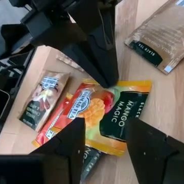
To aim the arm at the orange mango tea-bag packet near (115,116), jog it 0.007 m right and 0.001 m up.
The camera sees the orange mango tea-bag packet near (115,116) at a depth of 0.113 m.
